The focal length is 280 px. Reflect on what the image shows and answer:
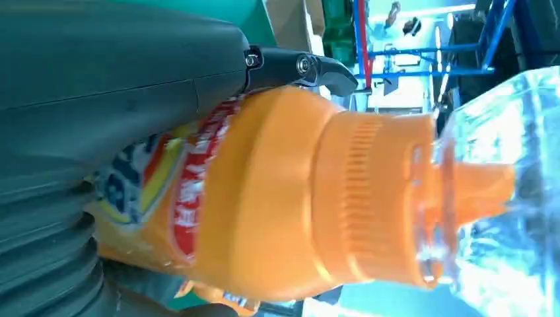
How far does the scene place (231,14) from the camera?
2.153 ft
